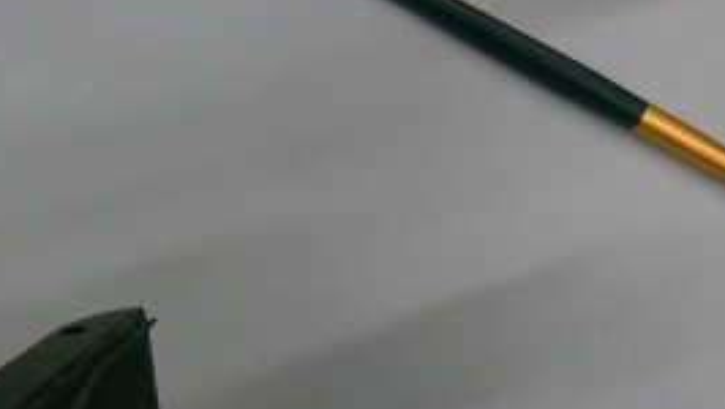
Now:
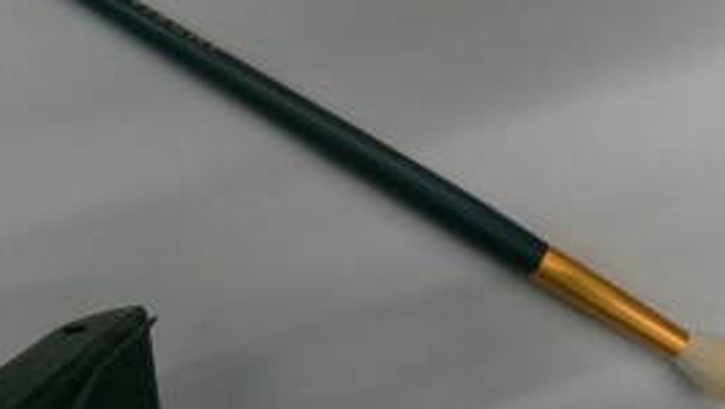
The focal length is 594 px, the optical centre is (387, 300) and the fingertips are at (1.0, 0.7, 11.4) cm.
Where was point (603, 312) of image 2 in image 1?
[693, 154]
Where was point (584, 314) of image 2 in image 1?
[675, 157]
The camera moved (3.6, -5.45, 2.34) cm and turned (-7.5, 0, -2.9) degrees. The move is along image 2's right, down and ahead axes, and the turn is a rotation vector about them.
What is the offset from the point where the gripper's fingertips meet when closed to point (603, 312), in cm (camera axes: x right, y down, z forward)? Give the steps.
In image 1: (693, 154)
Lens distortion: small
Corrected for the turn = (693, 154) rotated by (7.5, 0, 2.9) degrees = (715, 85)
Parallax in y = 85 − 312 = -227 px
Pixels from centre = 85 − 300 = -215 px
Depth = (focal length × move down − pixels from centre × move ahead) / parallax = (594 × (-5.45) − (-215) × 2.34) / (-227) = (-3237.3 − (-503.1)) / (-227) = -2734.2 / (-227) = 12.0 cm
Right of the camera = (x − centre x) × depth / focal length = (603 − 387) × 12.0 / 594 = 4.4 cm
Down from the camera = (y − centre y) × depth / focal length = (312 − 300) × 12.0 / 594 = 0.2 cm
Offset = (right, down, depth) − fingertips = (4.4, 0.2, 12.0) − (1.0, 0.7, 11.4) = (3.4, -0.5, 0.6) cm
Between the fingers? maybe
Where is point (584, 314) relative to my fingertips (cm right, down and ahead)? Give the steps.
In image 1: (675, 157)
Lens distortion: small
Corrected for the turn = (675, 157) rotated by (7.5, 0, 2.9) degrees = (696, 87)
Parallax in y = 87 − 314 = -227 px
Pixels from centre = 87 − 300 = -213 px
Depth = (focal length × move down − pixels from centre × move ahead) / parallax = (594 × (-5.45) − (-213) × 2.34) / (-227) = (-3237.3 − (-498.42)) / (-227) = -2738.88 / (-227) = 12.1 cm
Right of the camera = (x − centre x) × depth / focal length = (584 − 387) × 12.1 / 594 = 4.0 cm
Down from the camera = (y − centre y) × depth / focal length = (314 − 300) × 12.1 / 594 = 0.3 cm
Offset = (right, down, depth) − fingertips = (4.0, 0.3, 12.1) − (1.0, 0.7, 11.4) = (3.0, -0.4, 0.7) cm
Between the fingers? maybe
